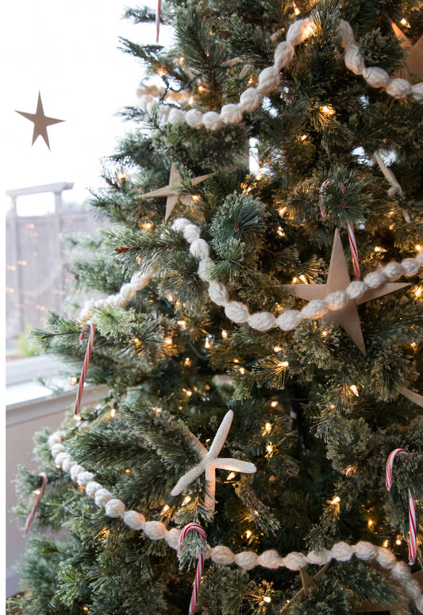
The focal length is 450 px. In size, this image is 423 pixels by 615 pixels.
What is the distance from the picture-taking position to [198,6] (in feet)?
2.16

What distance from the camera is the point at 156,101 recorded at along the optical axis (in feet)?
2.44

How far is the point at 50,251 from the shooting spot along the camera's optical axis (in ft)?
4.70

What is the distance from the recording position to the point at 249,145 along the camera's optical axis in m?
0.72

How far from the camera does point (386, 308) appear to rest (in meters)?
0.63

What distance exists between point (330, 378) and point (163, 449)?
0.84 ft

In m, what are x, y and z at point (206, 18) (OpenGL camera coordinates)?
(-0.01, 0.43, -0.67)

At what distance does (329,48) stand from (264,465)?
2.02 ft

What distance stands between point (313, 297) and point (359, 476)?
0.85ft

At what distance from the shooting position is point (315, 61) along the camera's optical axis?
1.94 feet

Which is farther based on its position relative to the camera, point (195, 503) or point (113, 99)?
point (113, 99)

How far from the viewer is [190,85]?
74cm

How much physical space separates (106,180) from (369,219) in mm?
444

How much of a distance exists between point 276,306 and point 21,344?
106 centimetres

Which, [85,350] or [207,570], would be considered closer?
[207,570]

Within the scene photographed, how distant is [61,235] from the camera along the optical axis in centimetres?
102

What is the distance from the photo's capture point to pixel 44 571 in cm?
86

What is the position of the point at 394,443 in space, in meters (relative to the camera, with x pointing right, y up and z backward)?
(0.26, -0.19, -0.63)

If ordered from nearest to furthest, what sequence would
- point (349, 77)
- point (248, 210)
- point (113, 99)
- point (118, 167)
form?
point (248, 210), point (349, 77), point (118, 167), point (113, 99)

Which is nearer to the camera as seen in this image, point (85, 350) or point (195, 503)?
point (195, 503)

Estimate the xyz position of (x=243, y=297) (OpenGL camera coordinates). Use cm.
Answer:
(4, 1, -62)

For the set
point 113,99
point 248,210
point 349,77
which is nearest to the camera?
point 248,210

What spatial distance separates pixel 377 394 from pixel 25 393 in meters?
0.98
